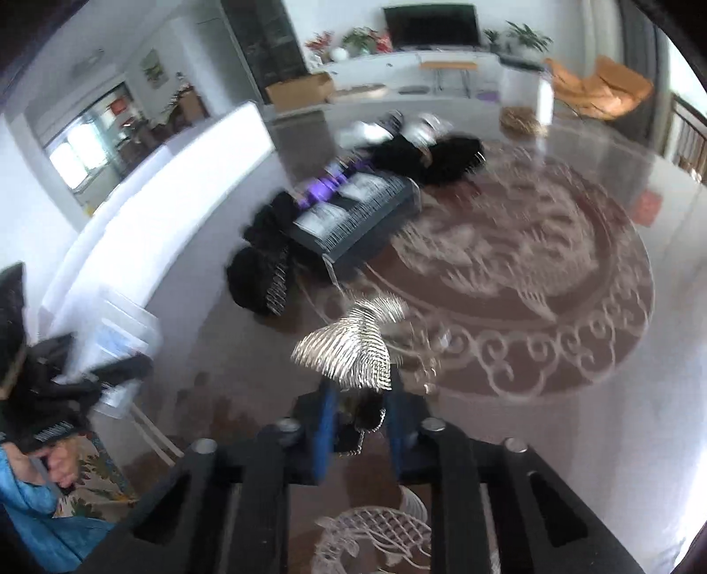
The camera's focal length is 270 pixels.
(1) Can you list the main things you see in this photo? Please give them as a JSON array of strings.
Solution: ["table", "shiny bow-shaped item", "black box with white labels", "black fabric-like items", "clear jar", "television", "potted plants", "orange chair", "cardboard box", "gripper"]
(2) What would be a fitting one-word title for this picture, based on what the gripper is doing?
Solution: Grasping
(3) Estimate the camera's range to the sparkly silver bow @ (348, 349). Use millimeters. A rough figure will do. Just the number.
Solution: 112
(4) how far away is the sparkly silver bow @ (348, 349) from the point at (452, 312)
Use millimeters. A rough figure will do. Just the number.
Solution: 84
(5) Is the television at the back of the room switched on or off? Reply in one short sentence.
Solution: The television looks switched off, with a dark screen.
